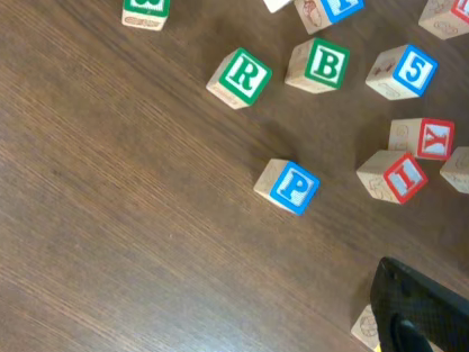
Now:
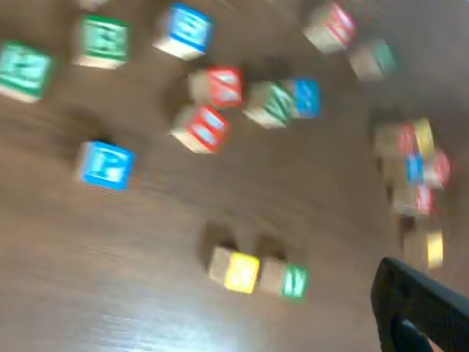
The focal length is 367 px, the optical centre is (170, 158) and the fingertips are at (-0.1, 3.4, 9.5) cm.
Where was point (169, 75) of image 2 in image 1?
[372, 115]
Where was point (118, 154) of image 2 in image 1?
[305, 179]
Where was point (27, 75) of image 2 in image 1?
[245, 83]
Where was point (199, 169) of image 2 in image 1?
[373, 215]
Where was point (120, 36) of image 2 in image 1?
[340, 65]
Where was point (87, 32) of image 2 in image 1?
[314, 55]
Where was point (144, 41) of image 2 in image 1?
[359, 74]
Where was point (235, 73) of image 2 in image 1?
[451, 129]
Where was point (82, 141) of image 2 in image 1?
[271, 157]
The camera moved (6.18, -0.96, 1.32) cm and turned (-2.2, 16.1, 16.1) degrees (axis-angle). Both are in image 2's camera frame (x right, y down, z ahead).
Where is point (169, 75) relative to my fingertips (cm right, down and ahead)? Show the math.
Same point in image 1: (372, 115)
Lens distortion: small
Corrected for the turn = (372, 115) rotated by (2.2, -16.1, -16.1) degrees = (236, 70)
Parallax in x = 236 - 169 = 67 px
Pixels from centre = 236 - 170 = 66 px
Depth = (focal length * move right - pixels from centre * move ahead) / parallax = (367 * 6.18 - 66 * 1.32) / 67 = (2268.06 - 87.12) / 67 = 2180.94 / 67 = 32.6 cm
Right of the camera = (x - centre x) * depth / focal length = (169 - 170) * 32.6 / 367 = -0.1 cm
Down from the camera = (y - centre y) * depth / focal length = (75 - 158) * 32.6 / 367 = -7.4 cm
From the fingertips = (right, down, depth) - fingertips = (-0.1, -7.4, 32.6) - (-0.1, 3.4, 9.5) = (0.0, -10.8, 23.1) cm
Between the fingers? no
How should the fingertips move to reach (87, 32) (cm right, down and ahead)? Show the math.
Same point in image 1: (314, 55)
Lens distortion: small
Corrected for the turn = (314, 55) rotated by (2.2, -16.1, -16.1) degrees = (173, 25)
Parallax in x = 173 - 87 = 86 px
Pixels from centre = 173 - 170 = 3 px
Depth = (focal length * move right - pixels from centre * move ahead) / parallax = (367 * 6.18 - 3 * 1.32) / 86 = (2268.06 - 3.96) / 86 = 2264.1 / 86 = 26.3 cm
Right of the camera = (x - centre x) * depth / focal length = (87 - 170) * 26.3 / 367 = -5.9 cm
Down from the camera = (y - centre y) * depth / focal length = (32 - 158) * 26.3 / 367 = -9.0 cm
From the fingertips = (right, down, depth) - fingertips = (-5.9, -9.0, 26.3) - (-0.1, 3.4, 9.5) = (-5.8, -12.4, 16.8) cm
Between the fingers? no
